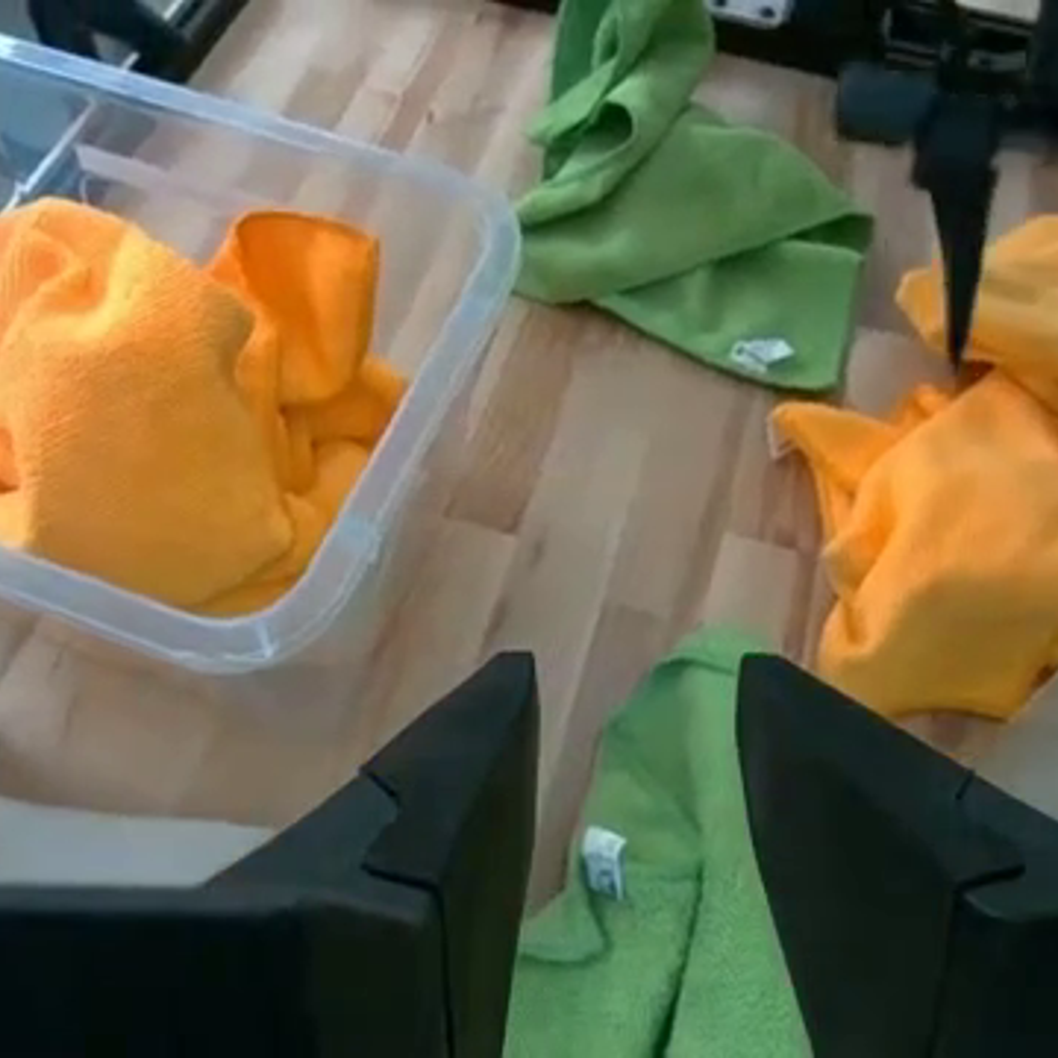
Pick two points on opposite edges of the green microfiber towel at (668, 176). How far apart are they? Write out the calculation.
True size ~ 18.5 cm
Opposite edges: (536, 143), (867, 226)
Size in the image = sqrt((867 - 536)**2 + (226 - 143)**2) = 341 px
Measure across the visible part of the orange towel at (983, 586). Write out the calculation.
True size ~ 14.5 cm
Opposite edges: (957, 397), (1002, 714)
Size in the image = sqrt((1002 - 957)**2 + (714 - 397)**2) = 320 px
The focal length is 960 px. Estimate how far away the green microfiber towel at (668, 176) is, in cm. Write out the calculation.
Depth = focal length * true size / size in the image = 960 * 18.5 / 341 = 52.1 cm
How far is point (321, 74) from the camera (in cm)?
57.4
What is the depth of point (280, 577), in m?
0.31
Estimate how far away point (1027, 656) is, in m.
0.38
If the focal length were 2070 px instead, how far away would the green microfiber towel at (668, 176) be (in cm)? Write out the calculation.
Depth = focal length * true size / size in the image = 2070 * 18.5 / 341 = 112.3 cm
